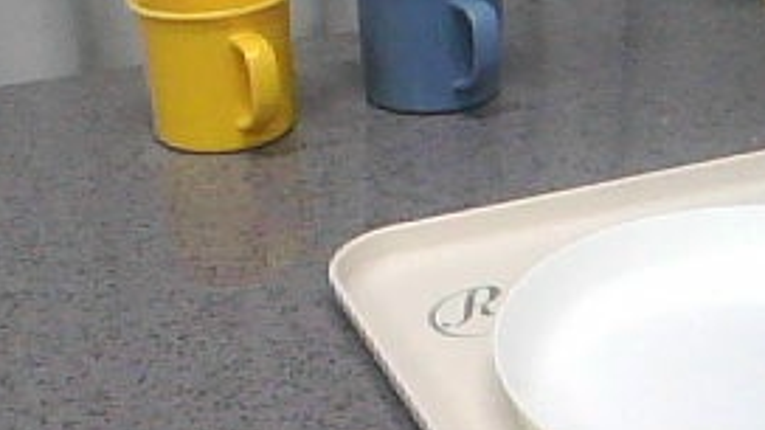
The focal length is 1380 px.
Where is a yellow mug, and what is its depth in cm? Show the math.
Pixel: (212, 21)
Edge pixels: (147, 59), (291, 59)
Span in the image = 291 − 147 = 144 px
Actual span ≈ 6.6 cm
Depth = focal length × actual span ÷ span in the image = 1380 × 6.6 ÷ 144 = 63.2 cm
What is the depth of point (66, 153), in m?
0.65
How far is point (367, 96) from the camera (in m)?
0.69
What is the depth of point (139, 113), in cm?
69.2
